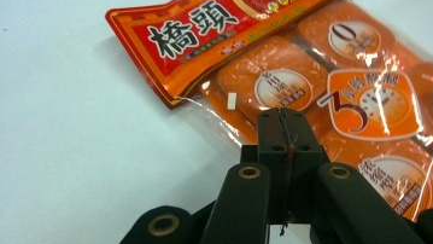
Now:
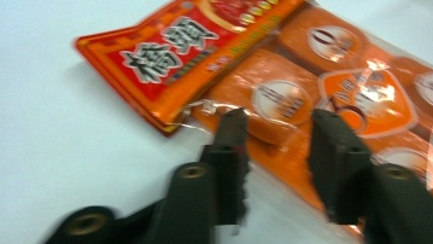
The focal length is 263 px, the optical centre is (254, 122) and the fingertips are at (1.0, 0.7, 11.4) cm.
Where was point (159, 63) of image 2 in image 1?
[178, 41]
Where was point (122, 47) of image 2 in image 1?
[148, 22]
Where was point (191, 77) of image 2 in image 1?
[204, 57]
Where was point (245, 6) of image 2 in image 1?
out of view
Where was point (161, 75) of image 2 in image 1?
[177, 52]
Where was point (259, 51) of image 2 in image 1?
[275, 38]
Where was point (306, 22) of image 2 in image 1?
[331, 15]
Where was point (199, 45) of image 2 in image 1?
[219, 28]
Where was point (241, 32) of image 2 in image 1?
[263, 19]
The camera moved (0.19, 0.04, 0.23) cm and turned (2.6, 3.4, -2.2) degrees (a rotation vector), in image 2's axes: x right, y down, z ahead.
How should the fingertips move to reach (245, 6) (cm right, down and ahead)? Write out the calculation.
Same point in image 1: out of view, so can't triangulate
Depth ≈ 21.5 cm
Right of the camera = (x - centre x) × depth / focal length = (245 - 254) × 21.5 / 263 = -0.7 cm
Down from the camera = (y - centre y) × depth / focal length = (6 - 122) × 21.5 / 263 = -9.5 cm
From the fingertips = (right, down, depth) - fingertips = (-0.7, -9.5, 21.5) - (1.0, 0.7, 11.4) = (-1.7, -10.2, 10.1) cm
If I closed now, would that point be between the fingertips? no
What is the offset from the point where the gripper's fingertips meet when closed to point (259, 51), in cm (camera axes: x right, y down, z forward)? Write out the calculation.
Same point in image 1: (275, 38)
Lens distortion: small
Without the rotation = (275, 38) rotated by (-2.6, -3.4, 2.2) degrees = (262, 52)
Parallax in x = 262 - 259 = 3 px, too small to triangulate
Depth ≈ 18.7 cm
Right of the camera = (x - centre x) × depth / focal length = (259 - 254) × 18.7 / 263 = 0.4 cm
Down from the camera = (y - centre y) × depth / focal length = (51 - 122) × 18.7 / 263 = -5.0 cm
From the fingertips = (right, down, depth) - fingertips = (0.4, -5.0, 18.7) - (1.0, 0.7, 11.4) = (-0.6, -5.7, 7.3) cm
If I closed now, would that point be between the fingertips? no
